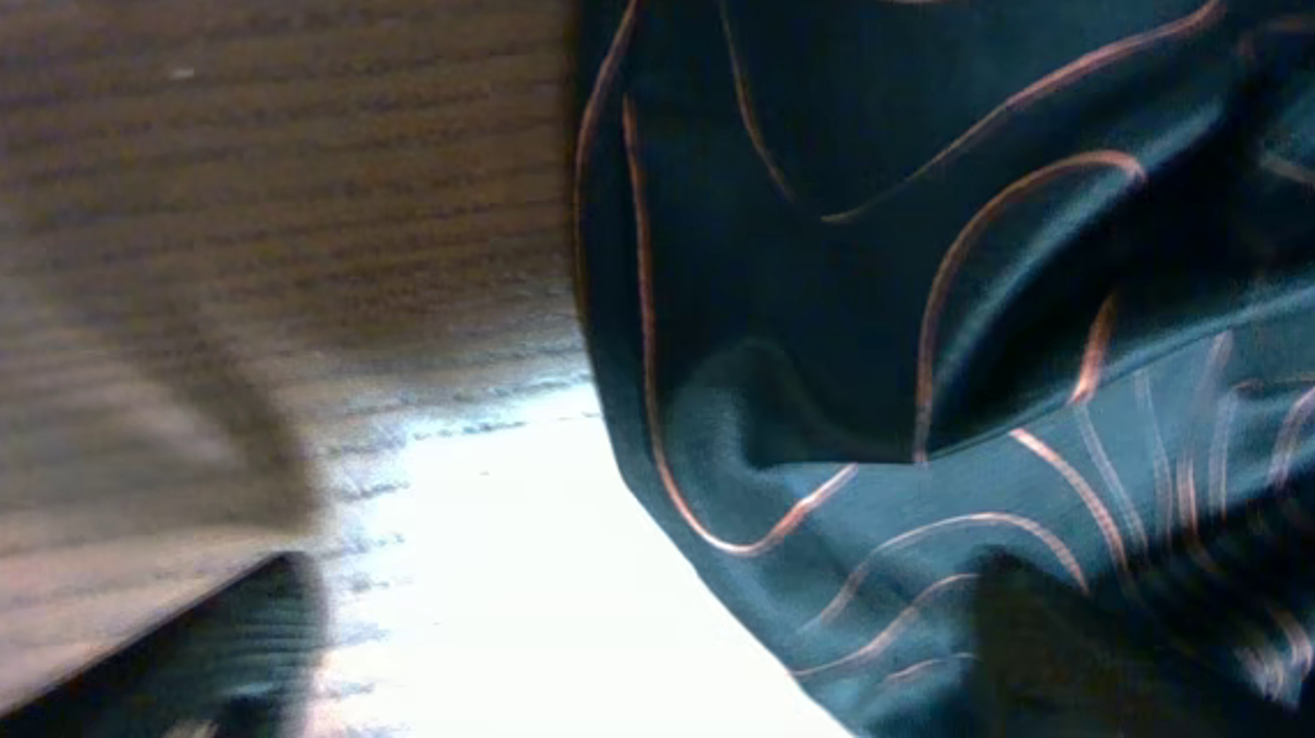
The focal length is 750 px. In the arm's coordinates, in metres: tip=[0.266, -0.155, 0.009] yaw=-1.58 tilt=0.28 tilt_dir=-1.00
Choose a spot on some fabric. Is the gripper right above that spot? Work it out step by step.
Fabric: at (977, 130)
Going straight down, the gripper lands at: (603, 502)
Gap right in the picture ≈ 0.052 m
Gap up in the picture ≈ 0.056 m
Picture right, in the arm's axes = (cos(yaw), sin(yaw)) = (cos(-1.58), sin(-1.58)) = (-0.009, -1.000)
Picture up, in the arm's axes = (-sin(yaw), cos(yaw)) = (1.000, -0.009)
Move = gap right * picture right + gap up * picture up = 0.052 * (-0.009, -1.000) + 0.056 * (1.000, -0.009) = (0.056, -0.053) m
New position = tip + move = (0.266, -0.155) + (0.056, -0.053) = (0.322, -0.208) m
Distance to move = sqrt(0.056^2 + (-0.053)^2) = 0.077 m
Lined up (within 0.02 m)? 0.077 >= 0.02, so no
